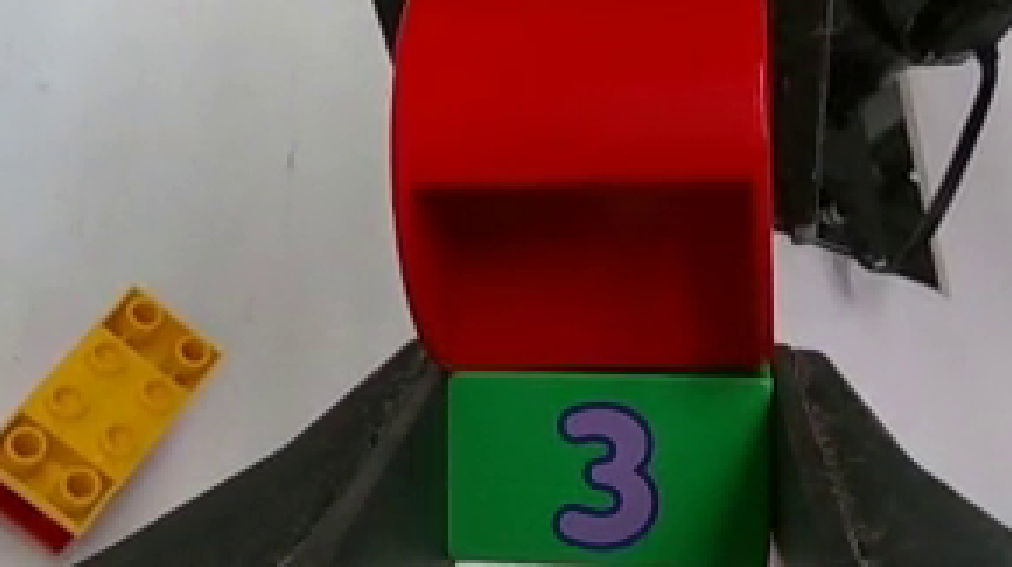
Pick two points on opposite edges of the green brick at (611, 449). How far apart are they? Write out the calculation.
Actual size ~ 1.9 cm
Opposite edges: (611, 376), (611, 565)
Apparent size = 565 - 376 = 189 px
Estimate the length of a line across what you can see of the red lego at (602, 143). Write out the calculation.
Actual size ~ 3.1 cm
Opposite edges: (393, 147), (767, 140)
Apparent size = sqrt((767 - 393)**2 + (147 - 140)**2) = 374 px
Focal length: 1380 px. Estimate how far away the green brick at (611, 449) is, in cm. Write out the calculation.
Depth = focal length * actual size / apparent size = 1380 * 1.9 / 189 = 13.9 cm
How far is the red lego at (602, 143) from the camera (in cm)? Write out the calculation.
Depth = focal length * actual size / apparent size = 1380 * 3.1 / 374 = 11.4 cm
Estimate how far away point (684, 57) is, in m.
0.12
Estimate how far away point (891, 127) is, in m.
0.67
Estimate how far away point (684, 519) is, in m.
0.13
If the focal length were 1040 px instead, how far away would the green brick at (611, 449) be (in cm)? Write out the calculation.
Depth = focal length * actual size / apparent size = 1040 * 1.9 / 189 = 10.5 cm
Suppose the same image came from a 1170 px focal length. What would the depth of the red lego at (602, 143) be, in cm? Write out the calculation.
Depth = focal length * actual size / apparent size = 1170 * 3.1 / 374 = 9.7 cm
